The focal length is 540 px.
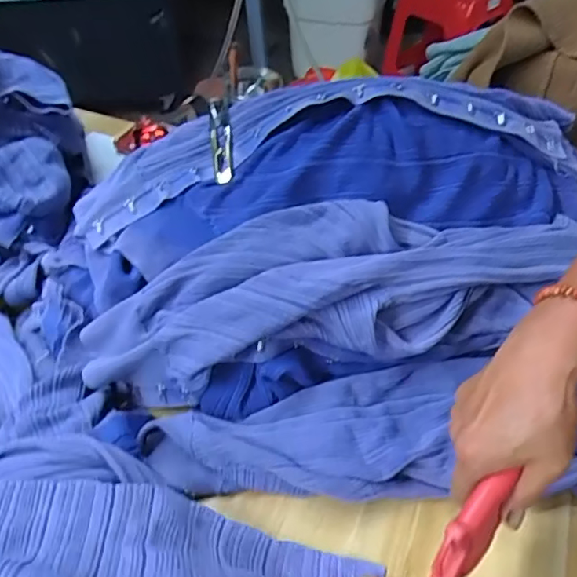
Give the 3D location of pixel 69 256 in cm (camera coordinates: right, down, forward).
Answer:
(-23.5, -3.5, 57.9)

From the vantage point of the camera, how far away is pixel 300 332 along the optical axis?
48.5 centimetres

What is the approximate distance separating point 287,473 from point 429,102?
0.39 meters

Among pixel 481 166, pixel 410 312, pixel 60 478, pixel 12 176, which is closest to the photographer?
pixel 60 478

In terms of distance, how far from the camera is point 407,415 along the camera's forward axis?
1.654 feet

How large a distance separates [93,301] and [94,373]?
8.3 cm

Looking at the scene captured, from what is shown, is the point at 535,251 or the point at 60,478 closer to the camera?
the point at 60,478

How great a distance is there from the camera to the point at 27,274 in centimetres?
59.6

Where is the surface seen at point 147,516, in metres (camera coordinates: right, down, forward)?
(-0.106, 0.173, 0.409)

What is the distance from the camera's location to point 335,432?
0.49m

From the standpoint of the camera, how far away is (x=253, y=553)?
1.466 ft

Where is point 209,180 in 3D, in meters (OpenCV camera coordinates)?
(-0.080, -0.109, 0.548)

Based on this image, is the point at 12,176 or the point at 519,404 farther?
the point at 12,176

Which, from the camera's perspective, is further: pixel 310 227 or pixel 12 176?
pixel 12 176

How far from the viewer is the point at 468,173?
0.55 metres

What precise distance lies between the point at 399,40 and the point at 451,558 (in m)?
2.22

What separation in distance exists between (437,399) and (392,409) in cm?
4.3

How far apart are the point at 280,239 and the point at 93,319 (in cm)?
21.1

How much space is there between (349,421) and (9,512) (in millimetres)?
278

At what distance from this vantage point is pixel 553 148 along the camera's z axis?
60.5 cm

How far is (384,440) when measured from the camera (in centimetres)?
48.1

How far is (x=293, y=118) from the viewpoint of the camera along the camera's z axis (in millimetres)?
537

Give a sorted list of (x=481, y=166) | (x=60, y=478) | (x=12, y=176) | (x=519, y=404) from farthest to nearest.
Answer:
(x=12, y=176), (x=481, y=166), (x=60, y=478), (x=519, y=404)
